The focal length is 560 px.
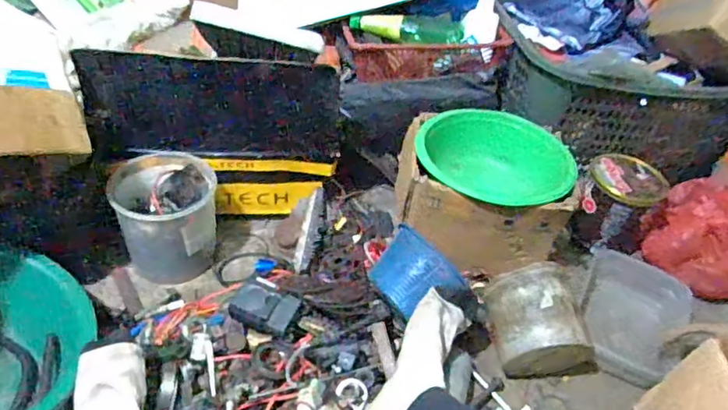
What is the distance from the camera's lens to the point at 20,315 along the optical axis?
31.23 inches

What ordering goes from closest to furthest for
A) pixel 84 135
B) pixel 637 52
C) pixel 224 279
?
pixel 84 135, pixel 224 279, pixel 637 52

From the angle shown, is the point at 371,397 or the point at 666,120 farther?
the point at 666,120

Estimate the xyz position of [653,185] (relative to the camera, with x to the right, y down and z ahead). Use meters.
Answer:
(0.572, -0.038, 1.115)

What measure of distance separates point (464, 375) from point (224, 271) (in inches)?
17.71

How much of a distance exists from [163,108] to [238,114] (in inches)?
5.06

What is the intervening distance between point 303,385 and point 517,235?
1.432ft

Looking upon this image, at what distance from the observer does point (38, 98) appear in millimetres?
735

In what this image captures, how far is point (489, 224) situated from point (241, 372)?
462mm

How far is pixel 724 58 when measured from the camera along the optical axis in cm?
104.4

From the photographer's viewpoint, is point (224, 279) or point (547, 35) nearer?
point (224, 279)

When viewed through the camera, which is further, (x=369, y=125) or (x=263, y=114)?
(x=369, y=125)

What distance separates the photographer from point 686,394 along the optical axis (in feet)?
2.426

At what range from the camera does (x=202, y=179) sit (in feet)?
3.130

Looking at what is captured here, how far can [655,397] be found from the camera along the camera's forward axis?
776 millimetres

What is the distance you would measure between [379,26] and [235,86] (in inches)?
12.12

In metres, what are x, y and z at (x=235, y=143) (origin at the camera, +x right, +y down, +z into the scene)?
(-0.234, -0.113, 1.029)

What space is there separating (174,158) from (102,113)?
0.136 meters

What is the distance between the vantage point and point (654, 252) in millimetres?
1165

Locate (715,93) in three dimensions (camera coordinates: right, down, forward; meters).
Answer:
(0.653, -0.207, 1.051)

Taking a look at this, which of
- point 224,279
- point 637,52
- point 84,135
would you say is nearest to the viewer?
point 84,135

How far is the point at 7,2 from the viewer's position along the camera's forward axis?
1.036 m

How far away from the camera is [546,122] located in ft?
3.753
